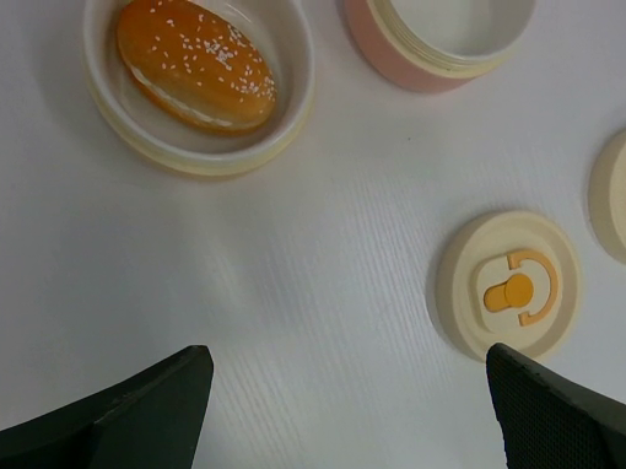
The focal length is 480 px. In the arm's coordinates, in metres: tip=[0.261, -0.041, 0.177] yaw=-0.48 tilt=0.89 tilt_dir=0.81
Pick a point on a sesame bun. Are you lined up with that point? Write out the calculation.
Sesame bun: pixel (189, 60)
Where the gripper would land if it went straight down: (267, 319)
Offset right in the image ≈ -0.045 m
Offset up in the image ≈ 0.128 m
Image right, in the arm's axes = (cos(yaw), sin(yaw)) = (cos(-0.48), sin(-0.48)) = (0.887, -0.462)
Image up, in the arm's axes = (-sin(yaw), cos(yaw)) = (0.462, 0.887)
Move = offset right * image right + offset up * image up = -0.045 * (0.887, -0.462) + 0.128 * (0.462, 0.887) = (0.019, 0.134) m
New position = tip + move = (0.261, -0.041) + (0.019, 0.134) = (0.280, 0.093) m
Length of the move = sqrt(0.019^2 + 0.134^2) = 0.135 m
Lined up (within 0.02 m)? 0.135 >= 0.02, so no
